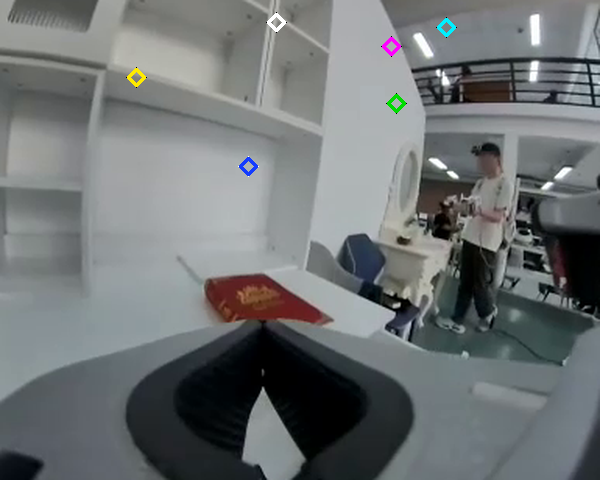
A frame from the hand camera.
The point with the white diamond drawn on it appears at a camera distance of 54cm.
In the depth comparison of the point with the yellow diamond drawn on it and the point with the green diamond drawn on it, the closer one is the point with the yellow diamond drawn on it.
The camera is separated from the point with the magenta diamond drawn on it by 156cm.
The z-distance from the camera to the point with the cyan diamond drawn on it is 373cm.
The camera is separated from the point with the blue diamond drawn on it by 90cm.
